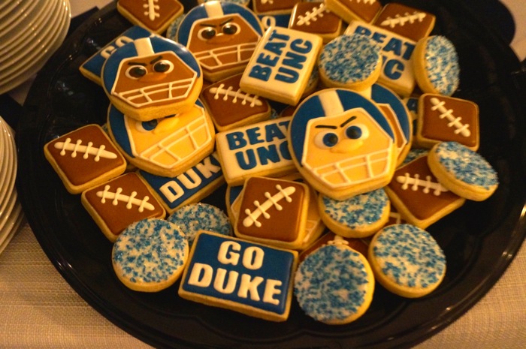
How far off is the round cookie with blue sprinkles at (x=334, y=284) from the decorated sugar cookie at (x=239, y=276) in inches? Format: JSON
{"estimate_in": 3}

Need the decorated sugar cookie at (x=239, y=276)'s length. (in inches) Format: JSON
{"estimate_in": 3}

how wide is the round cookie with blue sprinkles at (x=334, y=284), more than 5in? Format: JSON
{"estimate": false}

